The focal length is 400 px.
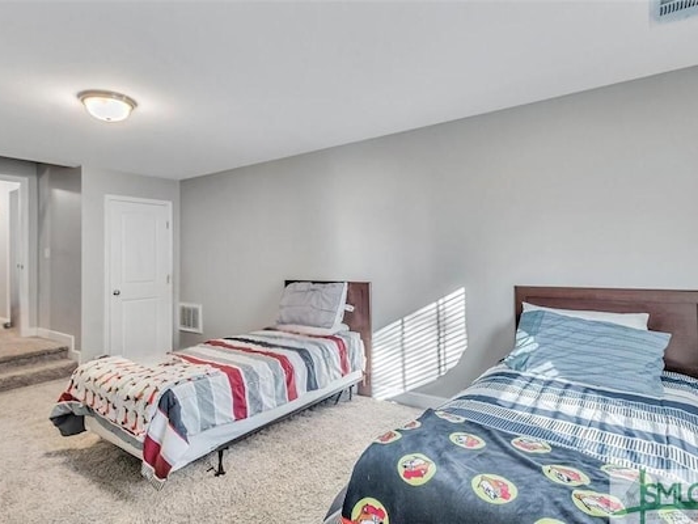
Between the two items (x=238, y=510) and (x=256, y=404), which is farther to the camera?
(x=256, y=404)

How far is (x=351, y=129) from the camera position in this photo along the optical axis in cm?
338

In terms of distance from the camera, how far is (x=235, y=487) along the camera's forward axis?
2174 mm

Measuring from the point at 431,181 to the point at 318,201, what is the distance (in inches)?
46.1

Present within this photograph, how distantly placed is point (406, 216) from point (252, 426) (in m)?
2.07

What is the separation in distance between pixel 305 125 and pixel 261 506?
2.67 metres

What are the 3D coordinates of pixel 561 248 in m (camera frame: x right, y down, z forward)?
(1.46, -0.10, 2.88)

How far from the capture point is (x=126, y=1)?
1.62 meters

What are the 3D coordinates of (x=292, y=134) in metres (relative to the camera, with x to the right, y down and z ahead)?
(-0.50, -1.12, 3.45)

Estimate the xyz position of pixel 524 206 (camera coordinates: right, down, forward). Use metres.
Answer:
(1.27, -0.41, 3.01)

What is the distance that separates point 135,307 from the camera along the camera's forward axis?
4794 millimetres

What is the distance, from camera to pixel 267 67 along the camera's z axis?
2236 mm

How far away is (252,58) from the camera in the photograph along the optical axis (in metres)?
2.13

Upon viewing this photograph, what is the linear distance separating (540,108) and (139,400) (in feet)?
10.6

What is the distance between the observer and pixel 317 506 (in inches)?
80.5

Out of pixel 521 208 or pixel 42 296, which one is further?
pixel 42 296

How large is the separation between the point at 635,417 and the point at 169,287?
4995 millimetres

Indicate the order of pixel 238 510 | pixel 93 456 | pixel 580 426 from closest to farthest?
pixel 580 426, pixel 238 510, pixel 93 456

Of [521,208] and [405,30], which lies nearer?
[405,30]

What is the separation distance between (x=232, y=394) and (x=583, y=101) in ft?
9.83

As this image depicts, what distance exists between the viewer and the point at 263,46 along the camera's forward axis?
202cm

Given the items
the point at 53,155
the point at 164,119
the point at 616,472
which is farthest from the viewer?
the point at 53,155

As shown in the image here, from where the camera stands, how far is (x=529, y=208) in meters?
2.99
